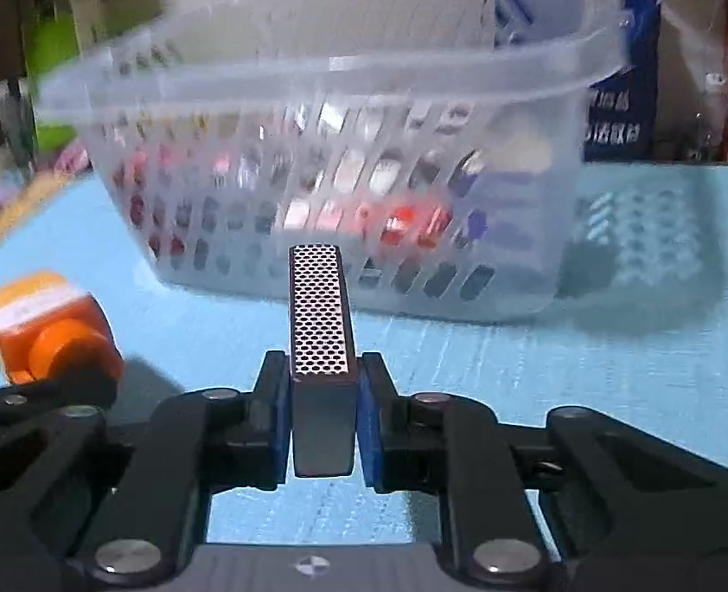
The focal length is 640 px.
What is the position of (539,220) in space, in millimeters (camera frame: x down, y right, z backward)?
(-30, 72, -255)

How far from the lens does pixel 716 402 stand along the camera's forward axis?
0.227 m

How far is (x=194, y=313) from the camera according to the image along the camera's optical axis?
1.104 feet

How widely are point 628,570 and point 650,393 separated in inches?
8.08

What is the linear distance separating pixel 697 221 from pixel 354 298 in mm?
195

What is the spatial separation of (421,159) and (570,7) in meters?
0.171

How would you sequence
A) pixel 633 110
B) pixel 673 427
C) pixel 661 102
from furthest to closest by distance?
pixel 661 102 → pixel 633 110 → pixel 673 427

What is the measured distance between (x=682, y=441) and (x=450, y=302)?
0.121 metres

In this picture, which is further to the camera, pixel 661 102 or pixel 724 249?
pixel 661 102

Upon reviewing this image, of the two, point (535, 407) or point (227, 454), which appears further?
point (535, 407)

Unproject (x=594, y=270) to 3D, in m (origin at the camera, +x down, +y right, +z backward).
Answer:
(-0.011, 0.116, -0.309)

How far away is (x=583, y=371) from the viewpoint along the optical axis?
0.844ft

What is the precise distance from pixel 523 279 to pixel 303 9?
9.68 inches

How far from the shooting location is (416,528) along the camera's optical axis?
0.691ft

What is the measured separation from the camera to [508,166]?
0.771ft

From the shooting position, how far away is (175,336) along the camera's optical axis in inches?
12.69

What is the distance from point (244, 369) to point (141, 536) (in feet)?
0.769

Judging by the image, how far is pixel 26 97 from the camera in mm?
1264

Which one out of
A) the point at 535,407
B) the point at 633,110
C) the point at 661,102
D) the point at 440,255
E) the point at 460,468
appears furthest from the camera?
the point at 661,102

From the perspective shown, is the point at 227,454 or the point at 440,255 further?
the point at 440,255

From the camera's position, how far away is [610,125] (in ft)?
2.794

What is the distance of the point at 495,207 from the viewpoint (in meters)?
0.250

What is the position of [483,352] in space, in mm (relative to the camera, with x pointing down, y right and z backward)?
(25, 52, -279)
